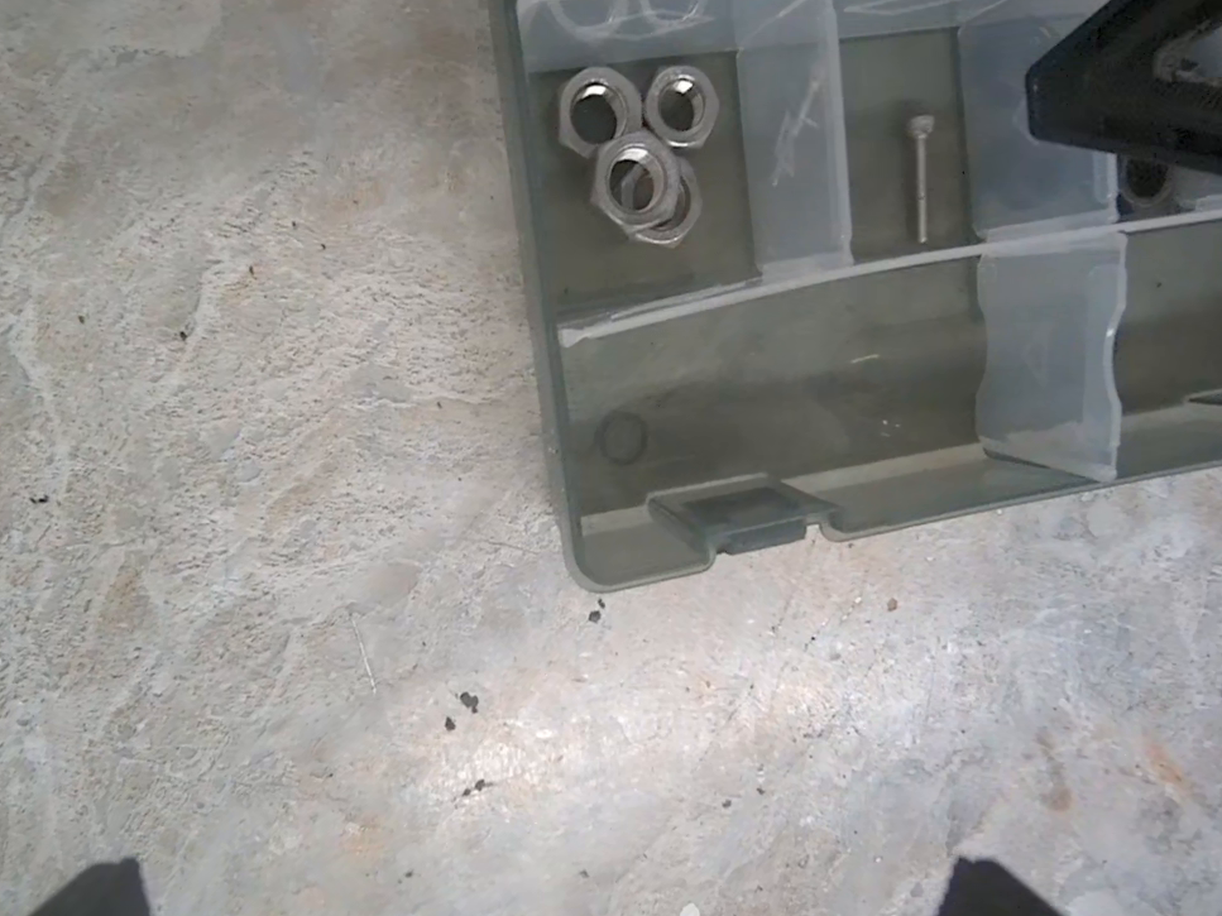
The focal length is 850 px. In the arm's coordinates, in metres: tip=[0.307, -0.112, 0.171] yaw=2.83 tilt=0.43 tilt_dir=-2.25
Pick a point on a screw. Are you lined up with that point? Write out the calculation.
Screw: at (918, 125)
Where the gripper would land: (449, 555)
Gap right in the picture ≈ 0.149 m
Gap up in the picture ≈ 0.124 m
Picture right, in the arm's axes = (cos(yaw), sin(yaw)) = (cos(2.83), sin(2.83)) = (-0.952, 0.307)
Picture up, in the arm's axes = (-sin(yaw), cos(yaw)) = (-0.307, -0.952)
Move = gap right · picture right + gap up · picture up = 0.149 · (-0.952, 0.307) + 0.124 · (-0.307, -0.952) = (-0.180, -0.072) m
Target = tip + move = (0.307, -0.112) + (-0.180, -0.072) = (0.127, -0.184) m
Length of the move = √((-0.180)² + (-0.072)²) = 0.194 m
Lined up (within 0.02 m)? 0.194 ≥ 0.02, so no
